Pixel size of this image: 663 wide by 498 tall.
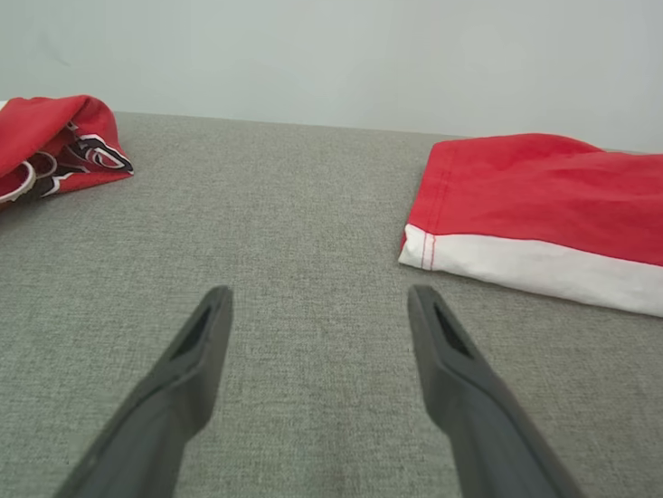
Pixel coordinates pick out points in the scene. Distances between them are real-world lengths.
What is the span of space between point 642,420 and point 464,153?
19.6cm

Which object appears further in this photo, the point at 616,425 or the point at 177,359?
the point at 616,425

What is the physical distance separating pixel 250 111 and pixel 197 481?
0.522 metres

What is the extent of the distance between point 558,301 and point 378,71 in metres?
0.439

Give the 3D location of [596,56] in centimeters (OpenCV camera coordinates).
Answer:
(34.3, -24.9, 59.0)

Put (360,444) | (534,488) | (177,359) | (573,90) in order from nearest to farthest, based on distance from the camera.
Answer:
1. (534,488)
2. (177,359)
3. (360,444)
4. (573,90)

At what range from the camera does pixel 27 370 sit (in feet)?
0.539

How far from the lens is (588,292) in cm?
22.1

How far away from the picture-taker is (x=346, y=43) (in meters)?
0.562

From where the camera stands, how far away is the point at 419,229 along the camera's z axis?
9.57 inches

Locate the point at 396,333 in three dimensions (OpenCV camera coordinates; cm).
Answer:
(3.0, 3.9, 19.8)

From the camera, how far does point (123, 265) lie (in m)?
0.215

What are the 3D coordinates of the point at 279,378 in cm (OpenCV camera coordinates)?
(-2.1, 5.2, 17.4)

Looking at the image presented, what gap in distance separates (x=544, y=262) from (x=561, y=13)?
1.581 ft

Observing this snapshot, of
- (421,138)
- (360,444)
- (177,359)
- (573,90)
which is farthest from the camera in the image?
(573,90)

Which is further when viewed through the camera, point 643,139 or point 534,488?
point 643,139

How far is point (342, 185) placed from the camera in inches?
11.90

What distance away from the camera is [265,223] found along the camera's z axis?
255 mm

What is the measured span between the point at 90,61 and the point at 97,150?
363 millimetres

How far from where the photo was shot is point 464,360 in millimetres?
80

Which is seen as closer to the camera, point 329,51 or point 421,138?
point 421,138

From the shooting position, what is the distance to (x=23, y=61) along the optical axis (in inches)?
21.16

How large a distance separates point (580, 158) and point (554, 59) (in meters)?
0.387
